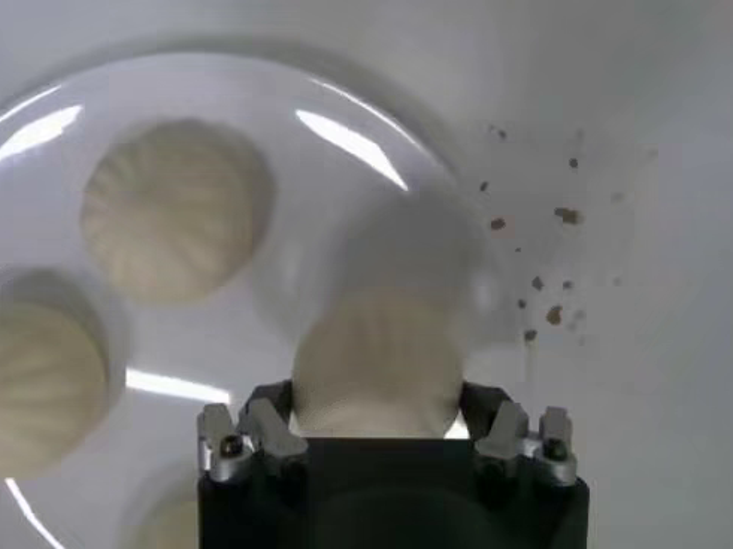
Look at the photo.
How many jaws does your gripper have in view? Two jaws.
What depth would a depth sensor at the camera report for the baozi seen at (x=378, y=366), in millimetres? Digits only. 226
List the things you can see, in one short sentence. I can see pale pleated buns on a white plate, some brown crumbs on a light surface, and my gripper.
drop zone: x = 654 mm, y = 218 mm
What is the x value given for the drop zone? 654 mm
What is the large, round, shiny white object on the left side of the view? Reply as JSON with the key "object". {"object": "plate"}
